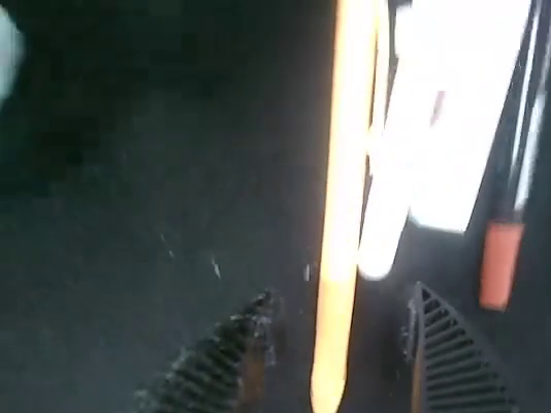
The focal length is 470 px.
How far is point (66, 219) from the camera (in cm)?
13.7
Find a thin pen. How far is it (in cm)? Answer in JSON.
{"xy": [503, 262], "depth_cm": 14.6}
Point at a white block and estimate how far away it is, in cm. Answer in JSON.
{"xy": [464, 103], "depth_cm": 13.0}
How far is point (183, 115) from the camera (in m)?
0.133
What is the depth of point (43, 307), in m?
0.143
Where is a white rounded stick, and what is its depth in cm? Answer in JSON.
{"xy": [387, 205], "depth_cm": 13.7}
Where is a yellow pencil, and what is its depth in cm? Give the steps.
Position in the image: (346, 156)
Opposite edges: (324, 214), (361, 217)
Size in the image = sqrt((361 - 324)^2 + (217 - 214)^2) = 37 px
Actual size: about 1.1 cm
Distance from the camera = focal length * actual size / size in the image = 470 * 1.1 / 37 = 14.0 cm
